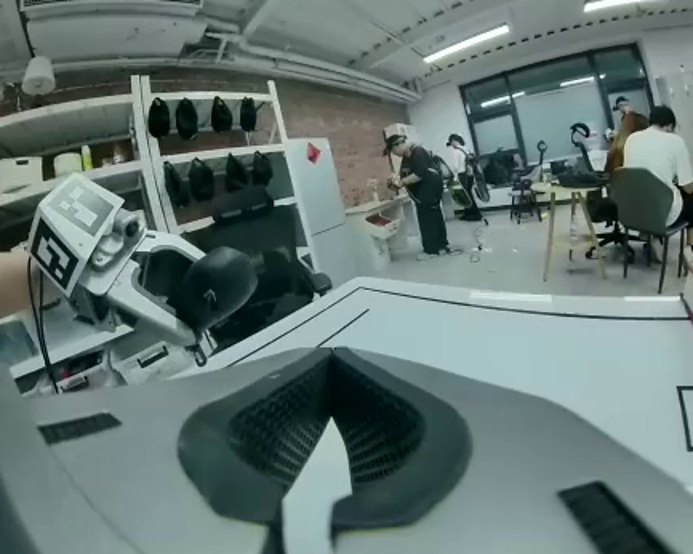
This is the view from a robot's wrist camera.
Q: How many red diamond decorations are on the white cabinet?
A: One
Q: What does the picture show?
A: A wrist or gripper camera's view over a white table in a workshop-like room, with a second gripper-like device with printed markers on the left and several people in the background.
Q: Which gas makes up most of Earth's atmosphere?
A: Nitrogen
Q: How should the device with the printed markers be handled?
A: Gently, keeping the markers uncovered and clean.
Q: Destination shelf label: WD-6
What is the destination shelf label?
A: WD-6
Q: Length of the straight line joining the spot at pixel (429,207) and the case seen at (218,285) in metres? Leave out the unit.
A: 2.66
